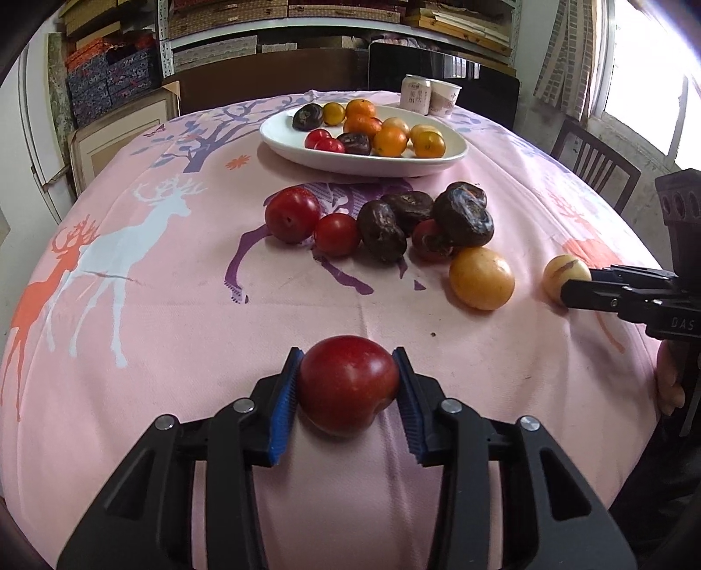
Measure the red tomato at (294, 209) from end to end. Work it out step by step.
Real size ≈ 3.8 cm
Edge pixels: (280, 239), (305, 189)
Size in the image = √((305 − 280)² + (239 − 189)²) = 56 px
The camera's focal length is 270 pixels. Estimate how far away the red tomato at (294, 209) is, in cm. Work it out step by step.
Depth = focal length × real size / size in the image = 270 × 3.8 / 56 = 18.3 cm
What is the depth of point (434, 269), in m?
0.18
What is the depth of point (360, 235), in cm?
16.8
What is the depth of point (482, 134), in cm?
41.5
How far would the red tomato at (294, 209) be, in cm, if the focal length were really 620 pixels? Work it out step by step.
Depth = focal length × real size / size in the image = 620 × 3.8 / 56 = 42.1 cm
